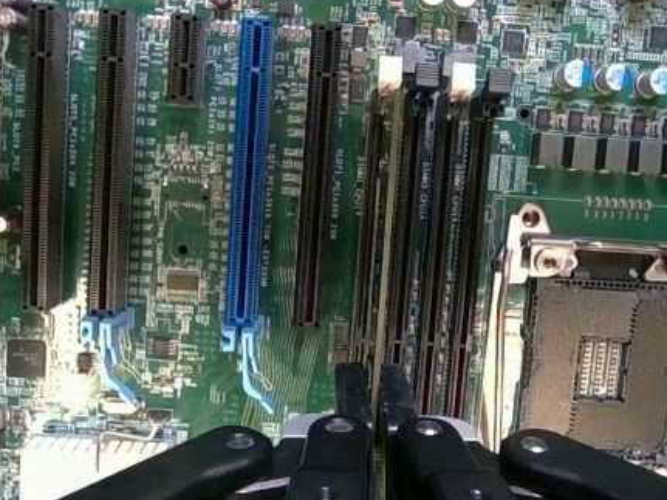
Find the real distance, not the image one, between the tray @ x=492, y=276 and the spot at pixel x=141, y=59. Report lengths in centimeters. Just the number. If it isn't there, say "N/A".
N/A
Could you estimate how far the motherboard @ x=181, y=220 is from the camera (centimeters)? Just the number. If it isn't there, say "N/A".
18.5
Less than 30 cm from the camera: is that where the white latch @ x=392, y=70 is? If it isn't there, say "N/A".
yes
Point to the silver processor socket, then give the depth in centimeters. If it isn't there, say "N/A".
x=601, y=350, 19.9 cm
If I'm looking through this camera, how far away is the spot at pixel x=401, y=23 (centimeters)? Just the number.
17.9
